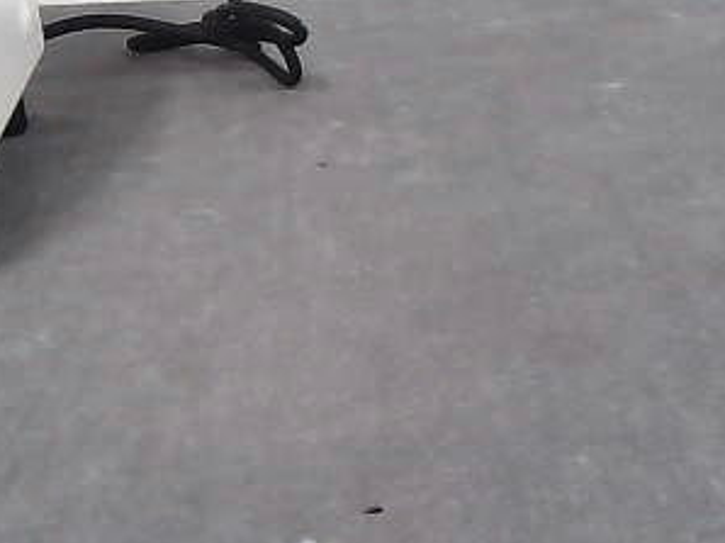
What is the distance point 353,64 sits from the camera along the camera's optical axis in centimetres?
64.3

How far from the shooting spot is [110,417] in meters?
0.35

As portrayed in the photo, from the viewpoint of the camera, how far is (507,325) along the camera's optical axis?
0.40m

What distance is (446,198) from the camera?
0.49 m

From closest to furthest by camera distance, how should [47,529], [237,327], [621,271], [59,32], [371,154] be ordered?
[47,529], [237,327], [621,271], [371,154], [59,32]

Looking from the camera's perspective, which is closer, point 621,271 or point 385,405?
point 385,405

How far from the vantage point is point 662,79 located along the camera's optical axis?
616 millimetres

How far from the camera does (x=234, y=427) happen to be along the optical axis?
1.126 ft

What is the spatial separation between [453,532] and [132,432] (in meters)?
0.11

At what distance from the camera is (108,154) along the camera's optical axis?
531mm

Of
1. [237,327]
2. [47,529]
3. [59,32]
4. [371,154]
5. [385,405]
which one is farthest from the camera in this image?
[59,32]

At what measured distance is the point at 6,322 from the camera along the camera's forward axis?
397 millimetres

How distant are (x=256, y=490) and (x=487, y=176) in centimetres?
23.7

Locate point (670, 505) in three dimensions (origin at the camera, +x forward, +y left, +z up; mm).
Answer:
(313, -88, -67)

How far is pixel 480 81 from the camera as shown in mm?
616

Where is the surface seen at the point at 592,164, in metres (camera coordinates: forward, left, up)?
(0.519, -0.106, 0.049)

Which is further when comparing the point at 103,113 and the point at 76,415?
the point at 103,113

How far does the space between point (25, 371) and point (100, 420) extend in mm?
41

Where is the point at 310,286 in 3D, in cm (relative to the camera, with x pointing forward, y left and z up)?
(42.1, 2.0, -0.6)

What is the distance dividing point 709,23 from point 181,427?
0.49 m

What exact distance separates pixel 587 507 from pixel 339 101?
331 millimetres

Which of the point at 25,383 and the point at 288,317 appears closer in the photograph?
the point at 25,383

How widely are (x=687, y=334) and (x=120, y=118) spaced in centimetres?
31.7
